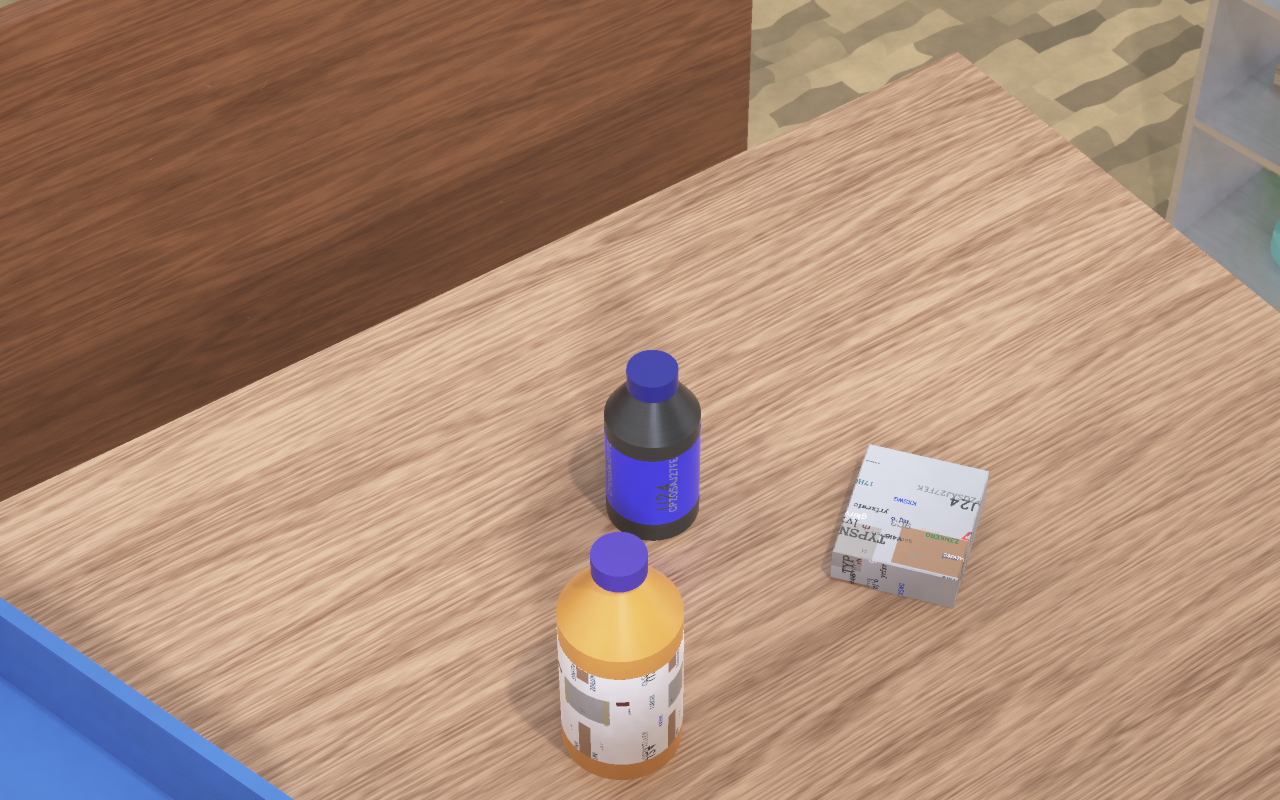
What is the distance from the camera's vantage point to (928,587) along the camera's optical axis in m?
1.434

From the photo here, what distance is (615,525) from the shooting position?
4.870 ft

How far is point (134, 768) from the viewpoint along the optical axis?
1360mm

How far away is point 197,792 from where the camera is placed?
4.332 feet

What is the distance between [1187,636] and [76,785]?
25.03 inches

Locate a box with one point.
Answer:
(910, 525)

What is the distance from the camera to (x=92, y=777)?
4.463ft

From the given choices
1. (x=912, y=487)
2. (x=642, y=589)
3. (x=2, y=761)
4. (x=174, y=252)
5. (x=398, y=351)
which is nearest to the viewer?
(x=642, y=589)

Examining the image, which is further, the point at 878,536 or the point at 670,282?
the point at 670,282

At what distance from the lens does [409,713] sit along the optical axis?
54.81 inches

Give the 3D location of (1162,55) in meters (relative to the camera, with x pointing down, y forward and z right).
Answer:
(-0.454, 3.244, 0.688)

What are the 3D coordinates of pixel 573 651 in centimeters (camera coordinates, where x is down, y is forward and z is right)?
(13.2, 129.2, -3.5)

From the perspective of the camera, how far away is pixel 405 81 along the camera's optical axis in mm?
1857

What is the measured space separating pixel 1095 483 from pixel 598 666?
382mm

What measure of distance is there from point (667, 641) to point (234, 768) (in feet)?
0.768

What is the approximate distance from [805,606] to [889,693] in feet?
0.253

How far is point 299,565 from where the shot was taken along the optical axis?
1466 millimetres
